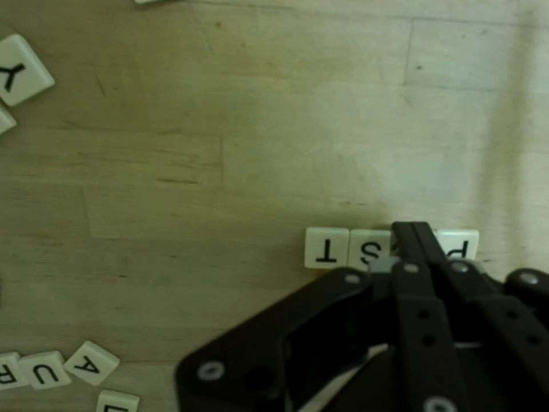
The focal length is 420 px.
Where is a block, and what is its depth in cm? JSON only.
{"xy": [91, 363], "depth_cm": 19.9}
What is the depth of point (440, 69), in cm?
15.7
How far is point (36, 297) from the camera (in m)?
0.188
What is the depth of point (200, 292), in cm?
19.1
